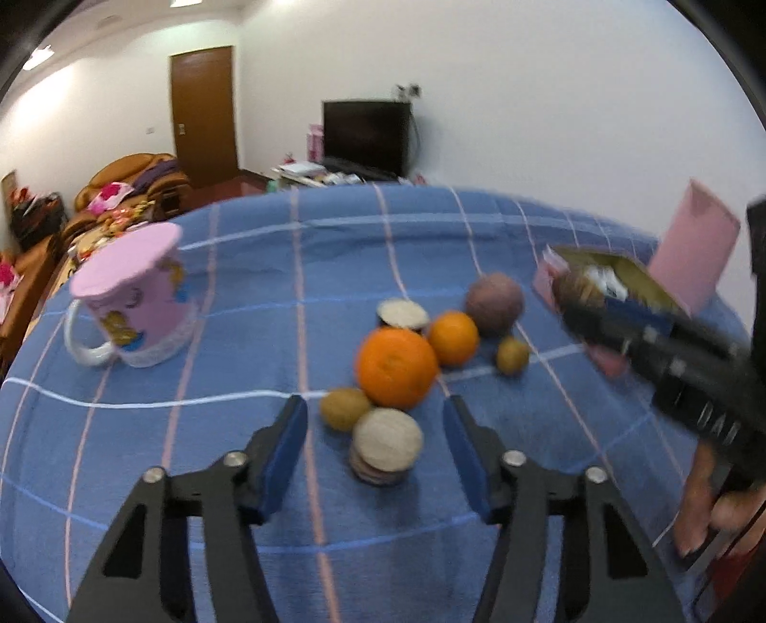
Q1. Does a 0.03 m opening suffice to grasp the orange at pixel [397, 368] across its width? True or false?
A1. false

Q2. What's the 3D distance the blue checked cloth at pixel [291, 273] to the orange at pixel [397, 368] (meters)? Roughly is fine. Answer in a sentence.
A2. The blue checked cloth at pixel [291, 273] and the orange at pixel [397, 368] are 0.16 m apart.

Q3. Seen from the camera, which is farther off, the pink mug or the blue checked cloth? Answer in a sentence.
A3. Given the pink mug and the blue checked cloth, the farther one from the lens is the blue checked cloth.

